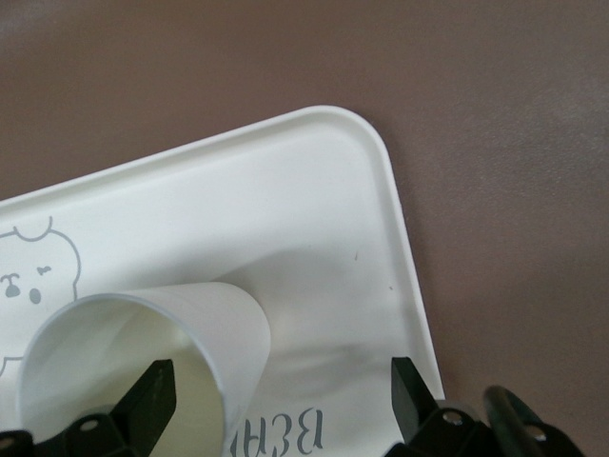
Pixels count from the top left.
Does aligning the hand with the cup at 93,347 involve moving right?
no
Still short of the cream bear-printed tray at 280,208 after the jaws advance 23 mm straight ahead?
yes
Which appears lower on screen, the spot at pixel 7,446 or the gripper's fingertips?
the spot at pixel 7,446
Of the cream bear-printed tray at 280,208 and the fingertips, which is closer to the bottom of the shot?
the fingertips
